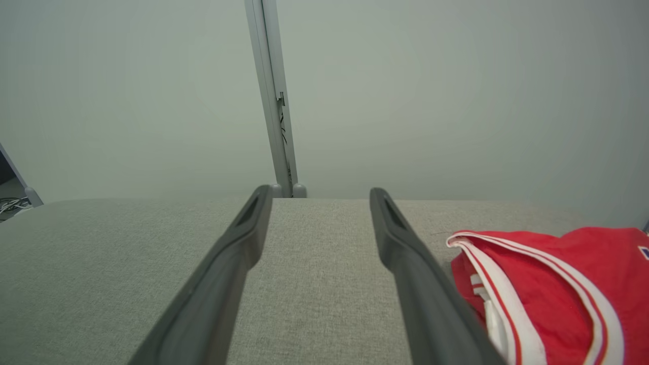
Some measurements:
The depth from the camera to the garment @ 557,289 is one hundred seventy-two millimetres.
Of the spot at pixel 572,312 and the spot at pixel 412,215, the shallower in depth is the spot at pixel 572,312.
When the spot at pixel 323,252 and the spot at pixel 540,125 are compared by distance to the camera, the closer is the spot at pixel 323,252.
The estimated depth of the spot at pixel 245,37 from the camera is five hundred sixty millimetres.
